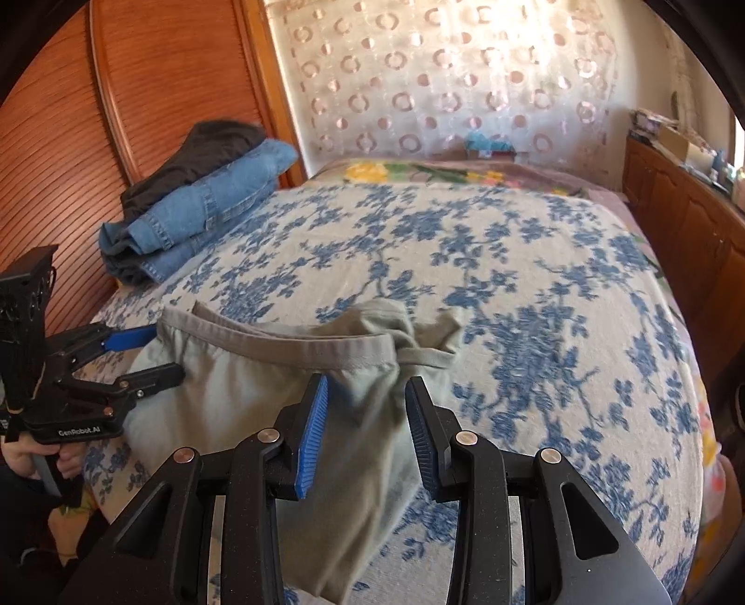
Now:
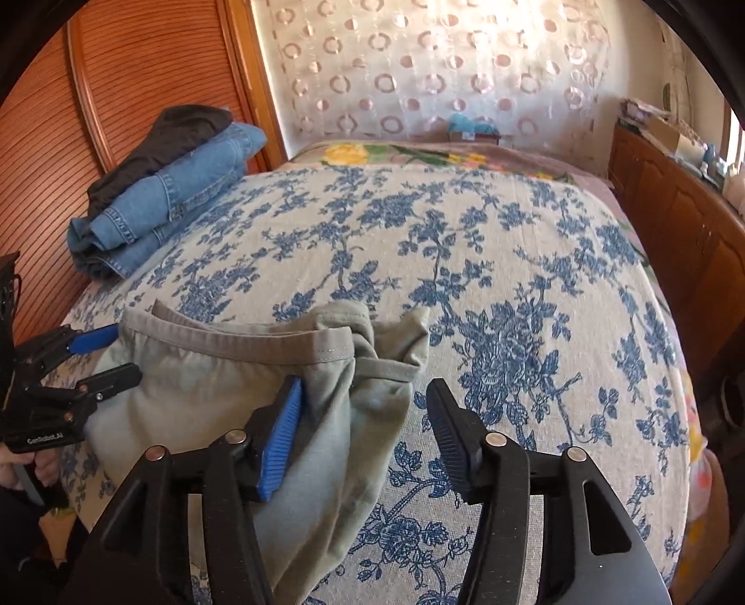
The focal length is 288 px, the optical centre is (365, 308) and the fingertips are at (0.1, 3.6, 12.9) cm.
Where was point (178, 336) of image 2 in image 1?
[218, 336]
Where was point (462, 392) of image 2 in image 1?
[494, 383]
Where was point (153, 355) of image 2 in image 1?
[194, 354]
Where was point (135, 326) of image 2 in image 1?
[175, 323]
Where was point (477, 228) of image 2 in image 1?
[501, 241]
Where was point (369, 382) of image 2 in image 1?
[412, 369]
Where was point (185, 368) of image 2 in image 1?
[225, 368]
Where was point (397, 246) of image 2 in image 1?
[429, 257]
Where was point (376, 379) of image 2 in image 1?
[419, 365]
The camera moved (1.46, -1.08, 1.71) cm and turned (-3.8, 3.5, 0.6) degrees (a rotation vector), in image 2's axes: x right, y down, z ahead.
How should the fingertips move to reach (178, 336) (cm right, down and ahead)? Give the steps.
Same point in image 1: (218, 336)
Lens distortion: too large to triangulate
Depth by eye ≈ 15.0 cm
Right of the camera ≈ -11.6 cm
Down from the camera ≈ 1.7 cm
From the fingertips = (right, down, depth) − fingertips = (-11.6, 1.7, 15.0) − (0.1, 3.6, 12.9) = (-11.7, -1.9, 2.1) cm
Between the fingers? no
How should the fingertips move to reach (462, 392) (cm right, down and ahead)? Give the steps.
Same point in image 1: (494, 383)
Lens distortion: large, but it mostly cancels out here
Without the rotation = (494, 383) rotated by (3.8, -3.5, -0.6) degrees = (472, 360)
Shift in y = 360 − 392 = -32 px
Pixels from centre = 360 − 308 = 52 px
Depth = (focal length × move down − pixels from centre × move ahead) ÷ shift = (288 × (-1.08) − 52 × 1.71) ÷ (-32) = (-311.04 − 88.92) ÷ (-32) = -399.96 ÷ (-32) = 12.5 cm
Right of the camera ≈ 4.6 cm
Down from the camera ≈ 3.9 cm
From the fingertips = (right, down, depth) − fingertips = (4.6, 3.9, 12.5) − (0.1, 3.6, 12.9) = (4.5, 0.3, -0.4) cm
Between the fingers? maybe
